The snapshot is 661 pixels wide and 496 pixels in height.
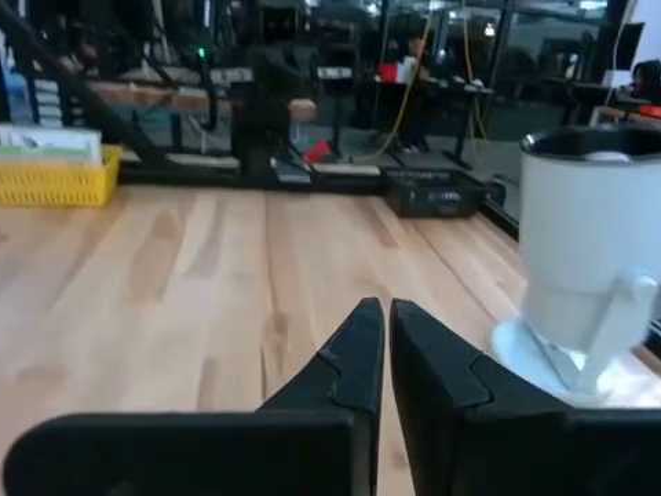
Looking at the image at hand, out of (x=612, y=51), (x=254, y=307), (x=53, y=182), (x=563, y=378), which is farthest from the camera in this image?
(x=612, y=51)

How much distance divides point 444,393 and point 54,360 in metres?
0.345

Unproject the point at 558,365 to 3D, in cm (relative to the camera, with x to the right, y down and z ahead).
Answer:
(18.1, 9.3, 34.6)

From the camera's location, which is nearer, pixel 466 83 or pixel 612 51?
pixel 612 51

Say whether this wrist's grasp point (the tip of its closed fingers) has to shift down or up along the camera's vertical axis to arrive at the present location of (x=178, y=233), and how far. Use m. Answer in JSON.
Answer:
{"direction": "up", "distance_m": 0.035}

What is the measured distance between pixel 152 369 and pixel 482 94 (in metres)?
4.887

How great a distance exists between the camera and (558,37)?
438.1 centimetres

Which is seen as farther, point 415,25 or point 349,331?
point 415,25

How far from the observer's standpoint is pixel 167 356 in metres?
0.345

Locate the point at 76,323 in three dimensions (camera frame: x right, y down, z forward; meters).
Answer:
(-0.205, 0.061, 0.371)

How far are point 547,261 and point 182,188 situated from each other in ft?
1.790

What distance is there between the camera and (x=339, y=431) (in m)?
0.035

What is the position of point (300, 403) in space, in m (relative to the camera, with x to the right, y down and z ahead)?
(-0.004, 0.021, 0.060)

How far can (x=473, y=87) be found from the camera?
4397 mm

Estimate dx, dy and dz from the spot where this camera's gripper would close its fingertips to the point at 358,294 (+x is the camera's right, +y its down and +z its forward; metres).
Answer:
(0.013, 0.029, 0.345)

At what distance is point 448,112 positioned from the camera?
4583 millimetres

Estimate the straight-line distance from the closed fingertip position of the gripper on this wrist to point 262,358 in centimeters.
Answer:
26.0

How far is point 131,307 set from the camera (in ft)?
1.304

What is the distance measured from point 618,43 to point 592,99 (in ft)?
1.575

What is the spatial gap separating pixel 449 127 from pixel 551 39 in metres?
1.329

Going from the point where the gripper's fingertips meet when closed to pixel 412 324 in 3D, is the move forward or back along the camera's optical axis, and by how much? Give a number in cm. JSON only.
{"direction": "back", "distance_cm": 2.0}

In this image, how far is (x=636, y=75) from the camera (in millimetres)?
3423

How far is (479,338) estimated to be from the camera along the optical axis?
0.401 meters

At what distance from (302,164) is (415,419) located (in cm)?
69.7

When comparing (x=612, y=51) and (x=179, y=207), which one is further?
(x=612, y=51)

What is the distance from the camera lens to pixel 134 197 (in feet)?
2.106

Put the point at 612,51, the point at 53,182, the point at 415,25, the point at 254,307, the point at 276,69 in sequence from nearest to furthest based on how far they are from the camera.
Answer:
the point at 254,307 → the point at 276,69 → the point at 53,182 → the point at 612,51 → the point at 415,25
